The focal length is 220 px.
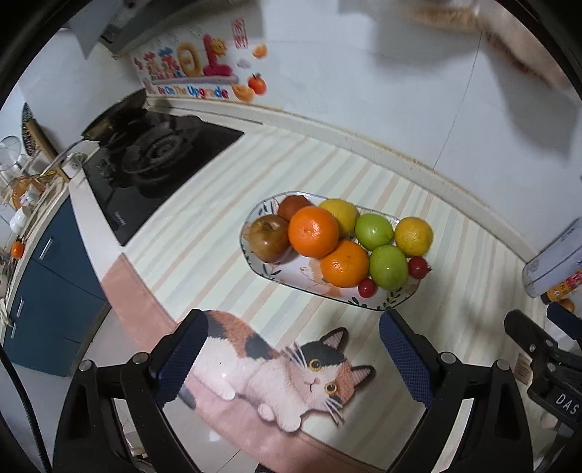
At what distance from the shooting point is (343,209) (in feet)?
0.982

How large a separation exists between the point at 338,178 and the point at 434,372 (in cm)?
39.9

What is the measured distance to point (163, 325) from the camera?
29.8 cm

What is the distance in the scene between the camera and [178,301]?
12.45 inches

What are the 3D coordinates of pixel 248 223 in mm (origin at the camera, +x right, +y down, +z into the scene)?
(-68, -38, 341)

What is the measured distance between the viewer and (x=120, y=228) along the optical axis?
15.49 inches

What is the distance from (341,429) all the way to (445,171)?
1.532ft

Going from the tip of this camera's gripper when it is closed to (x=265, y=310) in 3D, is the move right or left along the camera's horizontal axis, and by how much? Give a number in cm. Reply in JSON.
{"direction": "left", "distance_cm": 3.8}

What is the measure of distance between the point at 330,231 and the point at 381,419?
10.44 inches

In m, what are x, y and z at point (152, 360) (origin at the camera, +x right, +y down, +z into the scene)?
(-0.055, 0.044, 0.067)

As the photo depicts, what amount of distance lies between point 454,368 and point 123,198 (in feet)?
2.111

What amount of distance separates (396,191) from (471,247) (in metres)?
0.187

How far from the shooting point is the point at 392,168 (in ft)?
1.349

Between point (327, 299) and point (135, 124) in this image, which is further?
point (135, 124)

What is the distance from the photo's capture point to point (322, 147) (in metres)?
0.462

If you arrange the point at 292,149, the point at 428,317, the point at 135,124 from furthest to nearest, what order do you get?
the point at 135,124 > the point at 292,149 > the point at 428,317

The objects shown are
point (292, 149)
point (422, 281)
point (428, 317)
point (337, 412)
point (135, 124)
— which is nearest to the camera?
point (337, 412)

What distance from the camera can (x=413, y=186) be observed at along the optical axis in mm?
396

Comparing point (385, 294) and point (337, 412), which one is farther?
point (385, 294)

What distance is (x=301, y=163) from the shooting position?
44.0 centimetres

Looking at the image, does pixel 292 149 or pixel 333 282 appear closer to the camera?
pixel 333 282

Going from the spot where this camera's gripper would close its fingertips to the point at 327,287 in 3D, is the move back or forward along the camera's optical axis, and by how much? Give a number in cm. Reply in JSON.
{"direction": "forward", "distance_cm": 17.0}

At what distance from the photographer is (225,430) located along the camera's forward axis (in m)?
0.221

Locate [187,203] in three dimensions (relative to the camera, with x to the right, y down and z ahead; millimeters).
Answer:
(-213, -88, 410)

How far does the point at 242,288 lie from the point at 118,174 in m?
0.566

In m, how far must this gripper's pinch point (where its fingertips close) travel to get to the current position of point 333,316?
0.184

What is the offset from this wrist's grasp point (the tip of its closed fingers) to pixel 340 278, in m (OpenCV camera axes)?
(0.060, 0.004, 0.144)
